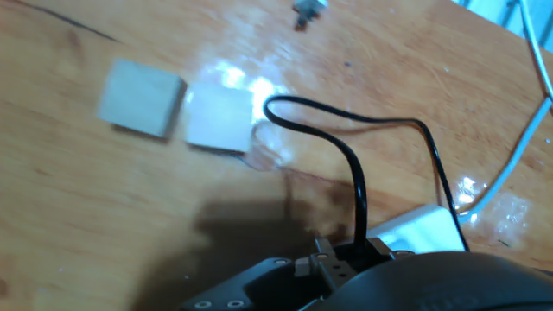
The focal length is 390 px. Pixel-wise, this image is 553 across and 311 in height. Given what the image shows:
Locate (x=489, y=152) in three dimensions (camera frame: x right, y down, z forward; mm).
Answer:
(202, -4, 382)

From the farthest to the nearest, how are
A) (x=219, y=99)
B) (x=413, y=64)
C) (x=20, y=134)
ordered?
1. (x=413, y=64)
2. (x=20, y=134)
3. (x=219, y=99)

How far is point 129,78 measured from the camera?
28.9 cm

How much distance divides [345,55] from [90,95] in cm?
22.8

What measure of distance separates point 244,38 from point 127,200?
0.176 m

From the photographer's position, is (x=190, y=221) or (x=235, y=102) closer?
(x=235, y=102)

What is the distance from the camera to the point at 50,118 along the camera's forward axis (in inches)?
13.09

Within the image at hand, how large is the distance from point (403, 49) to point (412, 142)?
88mm

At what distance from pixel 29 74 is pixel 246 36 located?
0.610ft

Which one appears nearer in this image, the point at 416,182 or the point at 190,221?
the point at 190,221

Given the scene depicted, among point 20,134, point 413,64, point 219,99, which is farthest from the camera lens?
point 413,64

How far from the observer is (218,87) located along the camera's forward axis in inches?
11.84

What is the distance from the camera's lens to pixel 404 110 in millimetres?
371

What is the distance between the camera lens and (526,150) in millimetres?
386

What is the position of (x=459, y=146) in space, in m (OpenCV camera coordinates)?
(0.171, -0.010, 0.378)

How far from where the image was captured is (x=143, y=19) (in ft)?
1.117

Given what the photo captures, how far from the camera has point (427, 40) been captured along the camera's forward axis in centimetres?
37.2

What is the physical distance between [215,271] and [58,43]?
0.238m

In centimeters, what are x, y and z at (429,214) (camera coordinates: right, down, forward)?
(12.8, 5.0, 34.0)

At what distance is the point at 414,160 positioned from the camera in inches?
14.66

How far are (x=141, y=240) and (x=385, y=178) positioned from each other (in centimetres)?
22.9

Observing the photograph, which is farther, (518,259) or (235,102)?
(518,259)

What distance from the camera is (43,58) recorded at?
13.04 inches
